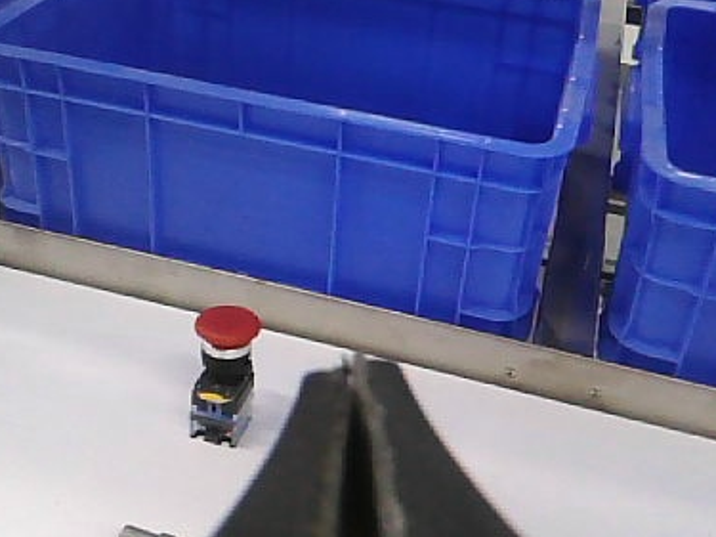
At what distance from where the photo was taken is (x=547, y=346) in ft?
2.10

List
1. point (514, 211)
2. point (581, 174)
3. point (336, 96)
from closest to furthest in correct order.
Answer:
point (514, 211)
point (581, 174)
point (336, 96)

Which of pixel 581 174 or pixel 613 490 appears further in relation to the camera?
pixel 581 174

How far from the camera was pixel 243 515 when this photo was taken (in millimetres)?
83

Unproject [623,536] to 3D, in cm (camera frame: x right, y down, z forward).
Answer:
(14.6, 14.6, 54.1)

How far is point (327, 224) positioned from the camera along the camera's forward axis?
642 mm

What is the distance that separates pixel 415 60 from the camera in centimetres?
87.0

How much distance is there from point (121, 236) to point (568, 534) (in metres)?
0.37

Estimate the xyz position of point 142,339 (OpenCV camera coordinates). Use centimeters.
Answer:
(-14.9, 4.8, 65.6)

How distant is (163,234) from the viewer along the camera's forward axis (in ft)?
2.25

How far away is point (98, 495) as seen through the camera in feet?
1.71

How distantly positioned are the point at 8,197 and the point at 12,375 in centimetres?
16.6

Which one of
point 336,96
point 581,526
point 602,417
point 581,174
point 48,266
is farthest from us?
point 336,96

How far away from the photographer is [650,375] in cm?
62.4

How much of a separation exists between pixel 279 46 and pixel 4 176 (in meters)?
0.31

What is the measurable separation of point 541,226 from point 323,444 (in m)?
0.54

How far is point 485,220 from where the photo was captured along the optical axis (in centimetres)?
60.5

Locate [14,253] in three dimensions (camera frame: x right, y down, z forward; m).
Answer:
(-0.264, -0.012, 0.720)

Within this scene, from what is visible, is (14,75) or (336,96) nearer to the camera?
(14,75)

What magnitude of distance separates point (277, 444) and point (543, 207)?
0.53m

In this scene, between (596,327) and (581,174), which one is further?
(581,174)

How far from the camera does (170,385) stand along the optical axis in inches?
24.17

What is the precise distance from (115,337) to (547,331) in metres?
0.30
